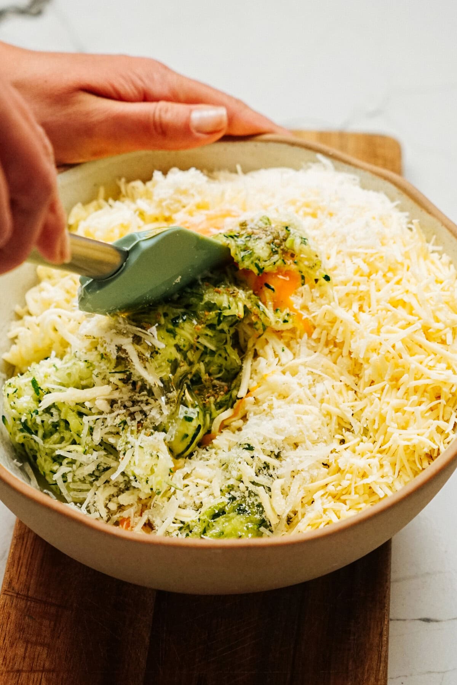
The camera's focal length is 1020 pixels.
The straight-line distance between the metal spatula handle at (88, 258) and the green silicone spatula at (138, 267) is 3.2 cm.
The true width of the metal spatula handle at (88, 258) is 1.9 cm.
